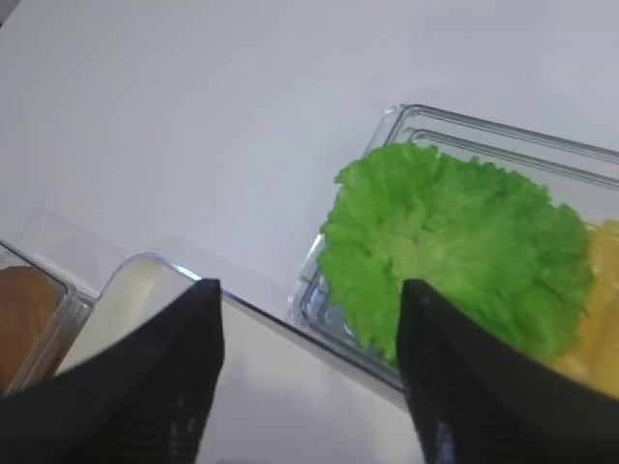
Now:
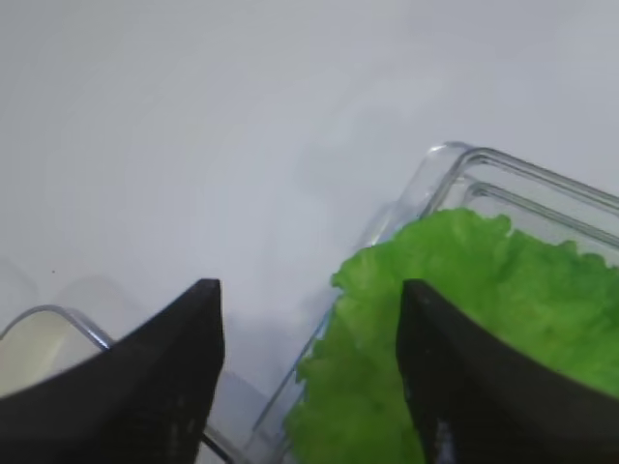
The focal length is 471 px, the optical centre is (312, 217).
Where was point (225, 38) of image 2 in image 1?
[242, 62]
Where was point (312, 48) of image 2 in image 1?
[307, 63]
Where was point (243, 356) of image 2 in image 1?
[281, 271]
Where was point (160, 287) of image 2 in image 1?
[216, 238]
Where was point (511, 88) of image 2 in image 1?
[444, 75]
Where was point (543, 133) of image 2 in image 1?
[466, 102]
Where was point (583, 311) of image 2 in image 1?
[484, 194]
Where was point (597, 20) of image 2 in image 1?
[497, 24]
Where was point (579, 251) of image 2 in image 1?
[481, 162]
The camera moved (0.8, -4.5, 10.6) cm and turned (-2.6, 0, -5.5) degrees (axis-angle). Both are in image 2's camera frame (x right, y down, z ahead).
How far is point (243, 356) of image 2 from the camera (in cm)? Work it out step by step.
Match in image 1: (281, 271)
Lens distortion: small
Without the rotation = (281, 271) rotated by (2.6, 0, 5.5) degrees = (277, 246)
Parallax in y = 246 − 356 = -110 px
Pixels from centre = 246 − 217 = 29 px
Depth = (focal length × move down − pixels from centre × move ahead) ÷ parallax = (471 × (-4.5) − 29 × 10.6) ÷ (-110) = (-2119.5 − 307.4) ÷ (-110) = -2426.9 ÷ (-110) = 22.1 cm
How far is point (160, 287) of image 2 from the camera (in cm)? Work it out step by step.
Match in image 1: (216, 238)
Lens distortion: small
Without the rotation = (216, 238) rotated by (2.6, 0, 5.5) degrees = (216, 207)
Parallax in y = 207 − 287 = -80 px
Pixels from centre = 207 − 217 = -10 px
Depth = (focal length × move down − pixels from centre × move ahead) ÷ parallax = (471 × (-4.5) − (-10) × 10.6) ÷ (-80) = (-2119.5 − (-106)) ÷ (-80) = -2013.5 ÷ (-80) = 25.2 cm
